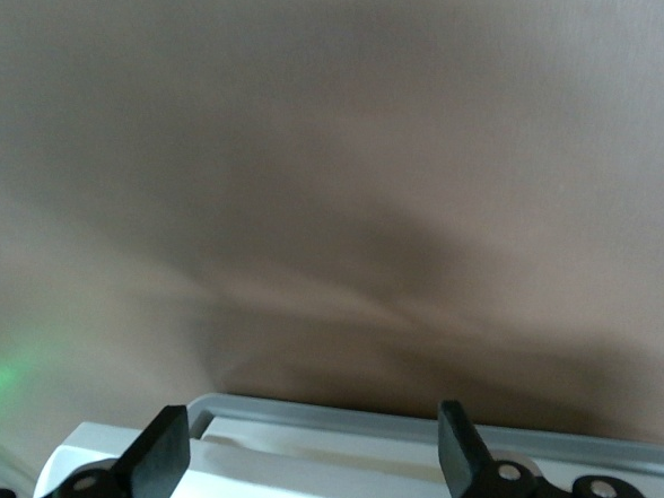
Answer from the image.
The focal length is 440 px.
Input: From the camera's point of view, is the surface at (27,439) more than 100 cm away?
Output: no
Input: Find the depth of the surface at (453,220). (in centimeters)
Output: 17.5 cm
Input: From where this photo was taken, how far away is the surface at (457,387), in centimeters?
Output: 22.2 cm
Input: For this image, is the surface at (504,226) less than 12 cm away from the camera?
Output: no
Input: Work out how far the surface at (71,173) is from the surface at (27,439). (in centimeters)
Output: 34.4 cm
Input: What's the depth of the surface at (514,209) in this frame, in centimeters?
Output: 16.5 cm
